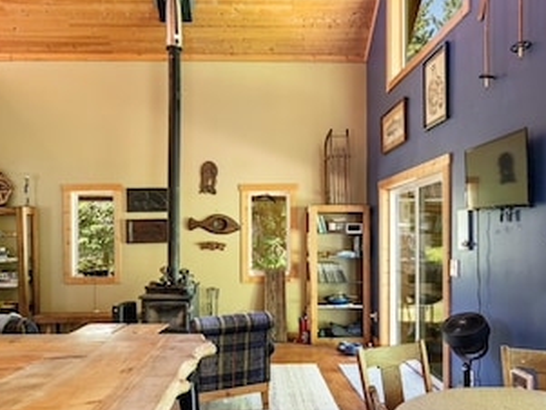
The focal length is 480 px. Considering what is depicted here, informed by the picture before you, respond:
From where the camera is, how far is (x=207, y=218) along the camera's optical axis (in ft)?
20.9

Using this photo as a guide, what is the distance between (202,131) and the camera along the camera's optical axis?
6489mm

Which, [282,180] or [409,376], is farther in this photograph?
[282,180]

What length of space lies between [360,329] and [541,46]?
427cm

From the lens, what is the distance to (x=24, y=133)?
633cm

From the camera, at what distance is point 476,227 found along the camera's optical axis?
3520 millimetres

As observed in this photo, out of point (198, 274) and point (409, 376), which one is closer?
point (409, 376)

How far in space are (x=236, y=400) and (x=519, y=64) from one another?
129 inches

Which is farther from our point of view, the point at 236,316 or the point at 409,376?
the point at 409,376

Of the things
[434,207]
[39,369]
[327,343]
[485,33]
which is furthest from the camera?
[327,343]

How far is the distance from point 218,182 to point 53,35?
2752 mm

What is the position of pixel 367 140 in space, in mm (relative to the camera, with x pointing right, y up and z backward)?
(1269, 851, -6631)

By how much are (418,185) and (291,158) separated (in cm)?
209

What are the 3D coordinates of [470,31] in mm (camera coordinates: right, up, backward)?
(1429, 1244, -3624)

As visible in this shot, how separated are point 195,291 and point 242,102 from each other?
106 inches

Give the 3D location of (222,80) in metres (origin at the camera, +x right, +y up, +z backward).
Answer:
(-0.70, 1.65, -6.56)

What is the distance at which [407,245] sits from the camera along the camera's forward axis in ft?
17.6

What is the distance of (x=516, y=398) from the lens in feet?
6.29

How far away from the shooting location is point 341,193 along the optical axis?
6.50m

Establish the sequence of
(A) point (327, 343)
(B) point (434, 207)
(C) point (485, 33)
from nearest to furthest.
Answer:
(C) point (485, 33) < (B) point (434, 207) < (A) point (327, 343)

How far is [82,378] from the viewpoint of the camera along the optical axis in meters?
1.39

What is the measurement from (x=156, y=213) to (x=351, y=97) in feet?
10.1

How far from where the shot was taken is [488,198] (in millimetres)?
3216
